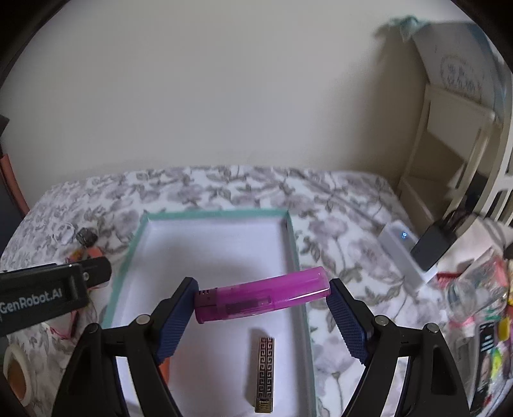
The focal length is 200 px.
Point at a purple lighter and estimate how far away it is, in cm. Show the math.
Pixel: (257, 297)
Edge pixels: (258, 280), (265, 312)
Span in pixels = √((265 - 258)² + (312 - 280)²) = 33 px
Physical span ≈ 1.9 cm
Distance from the camera = focal length × physical span / span in pixels = 200 × 1.9 / 33 = 11.5 cm
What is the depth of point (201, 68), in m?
0.304
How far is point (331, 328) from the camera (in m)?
0.193
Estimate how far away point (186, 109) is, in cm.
37.0
